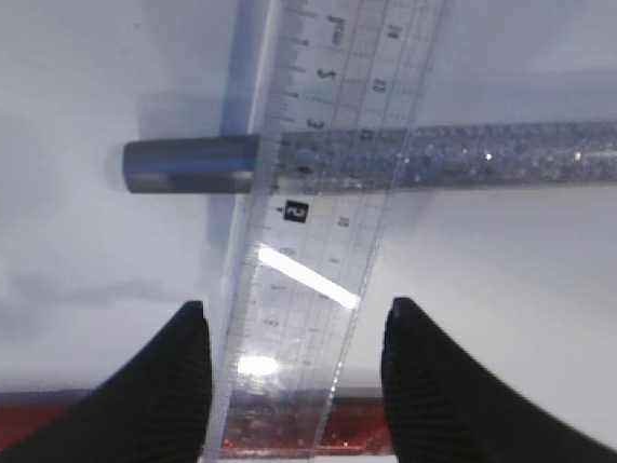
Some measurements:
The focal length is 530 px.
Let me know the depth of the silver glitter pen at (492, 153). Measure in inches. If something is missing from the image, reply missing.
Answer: Approx. 4.5 in
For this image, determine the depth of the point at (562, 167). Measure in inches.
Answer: Approx. 4.5 in
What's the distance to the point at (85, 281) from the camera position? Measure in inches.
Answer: Approx. 5.5 in
